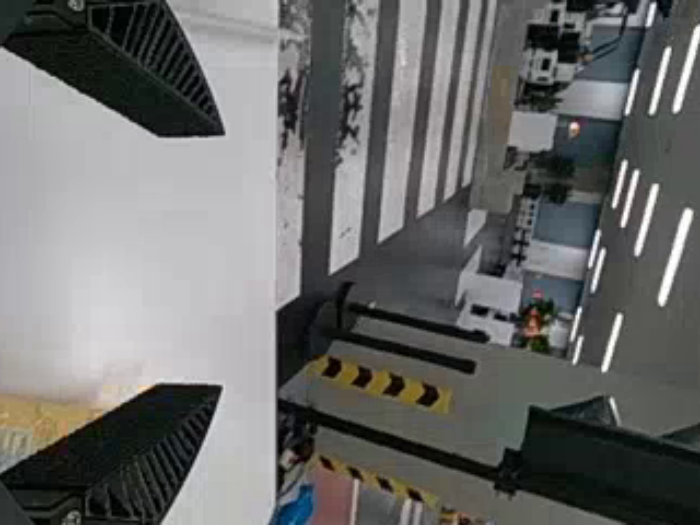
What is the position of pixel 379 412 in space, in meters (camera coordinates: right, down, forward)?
(0.167, 0.815, 2.573)

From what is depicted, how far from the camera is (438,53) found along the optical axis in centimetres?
377.8

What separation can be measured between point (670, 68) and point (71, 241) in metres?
10.319

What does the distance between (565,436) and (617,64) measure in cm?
1354.9

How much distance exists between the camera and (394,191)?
344.9cm

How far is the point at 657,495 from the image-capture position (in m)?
1.426

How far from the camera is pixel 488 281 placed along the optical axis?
24.466ft

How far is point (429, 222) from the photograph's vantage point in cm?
462.1

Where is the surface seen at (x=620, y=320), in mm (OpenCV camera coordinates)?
(4710, 1014, 7852)

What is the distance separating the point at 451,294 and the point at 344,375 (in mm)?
4275

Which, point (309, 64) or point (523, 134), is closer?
point (309, 64)

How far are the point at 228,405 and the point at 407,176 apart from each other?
3.203 meters

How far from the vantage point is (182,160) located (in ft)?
1.595

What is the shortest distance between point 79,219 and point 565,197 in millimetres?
14369

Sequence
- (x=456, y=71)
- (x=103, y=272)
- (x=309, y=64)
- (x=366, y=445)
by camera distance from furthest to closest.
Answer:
(x=456, y=71)
(x=366, y=445)
(x=309, y=64)
(x=103, y=272)

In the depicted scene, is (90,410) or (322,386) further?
(322,386)

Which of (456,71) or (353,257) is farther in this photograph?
(456,71)

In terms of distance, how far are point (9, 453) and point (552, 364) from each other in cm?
295.0

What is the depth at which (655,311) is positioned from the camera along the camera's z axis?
593.1 centimetres

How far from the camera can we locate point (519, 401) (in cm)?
246.4

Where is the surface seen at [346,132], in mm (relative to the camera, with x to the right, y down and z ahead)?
(-10, -693, 2532)

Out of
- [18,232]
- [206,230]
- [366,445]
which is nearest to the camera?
[18,232]

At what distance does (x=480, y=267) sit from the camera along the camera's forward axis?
9171 mm
